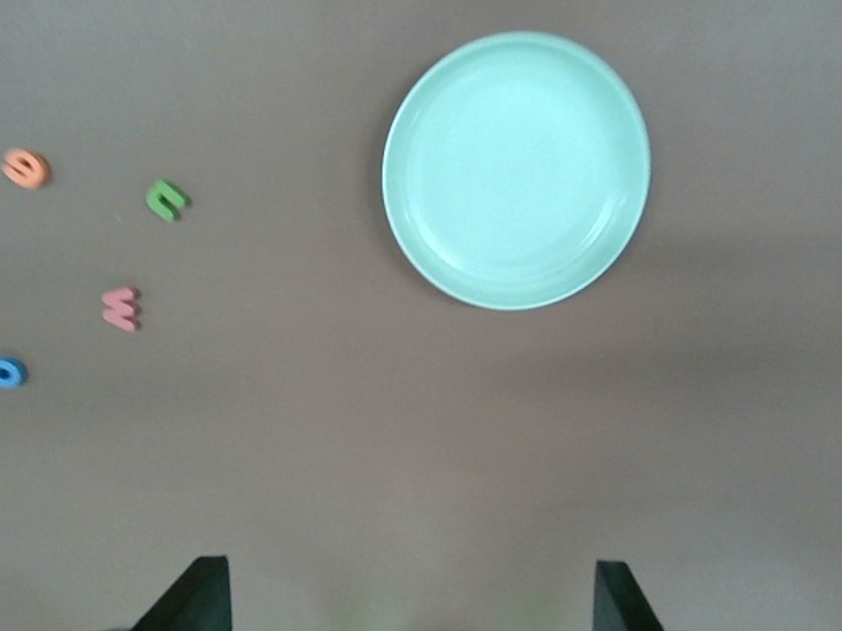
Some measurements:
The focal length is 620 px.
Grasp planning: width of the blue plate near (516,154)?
19.7 cm
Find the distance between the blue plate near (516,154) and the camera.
47.1 cm
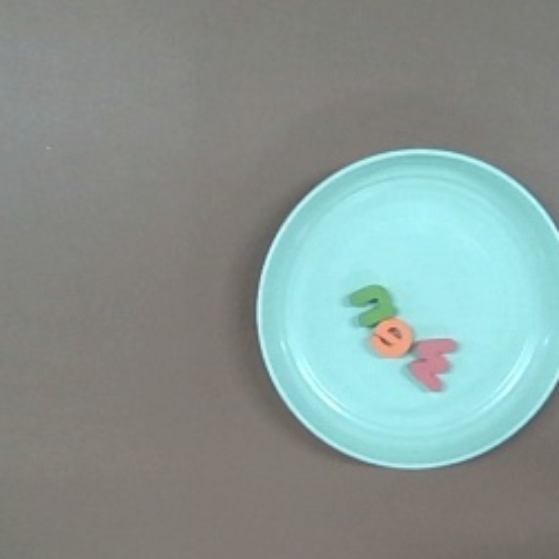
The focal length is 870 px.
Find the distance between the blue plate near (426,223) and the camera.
54.2 cm
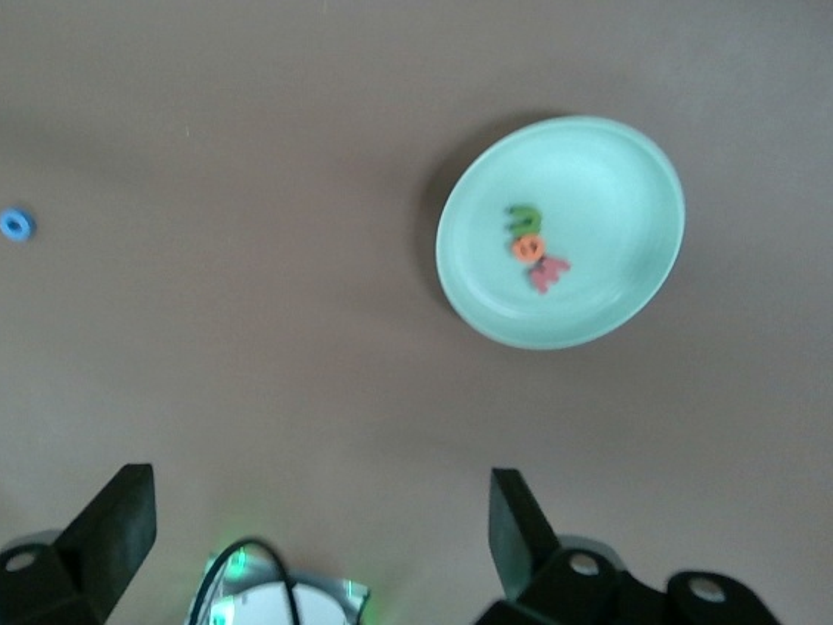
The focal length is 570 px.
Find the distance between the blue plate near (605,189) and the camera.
45.9 cm
